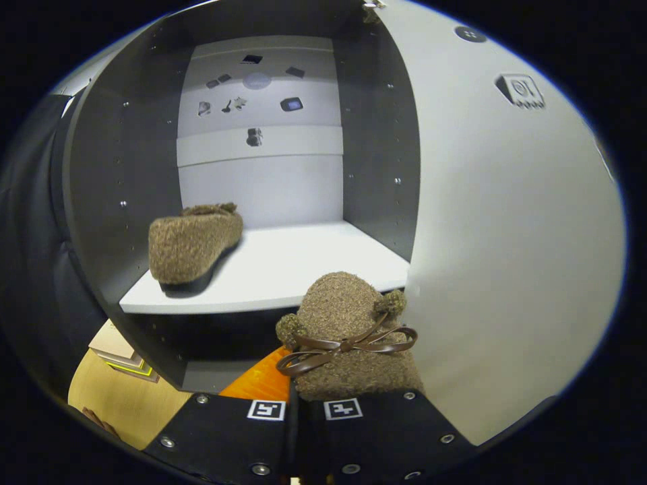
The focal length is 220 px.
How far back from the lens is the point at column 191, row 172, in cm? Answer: ~36.6 cm
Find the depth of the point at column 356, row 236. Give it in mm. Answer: ~377 mm
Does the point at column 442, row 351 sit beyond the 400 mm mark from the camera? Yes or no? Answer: No
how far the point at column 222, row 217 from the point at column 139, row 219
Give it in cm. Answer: ~13.0 cm
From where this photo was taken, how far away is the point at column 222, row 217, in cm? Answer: ~24.0 cm
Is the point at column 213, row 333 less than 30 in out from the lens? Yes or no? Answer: Yes
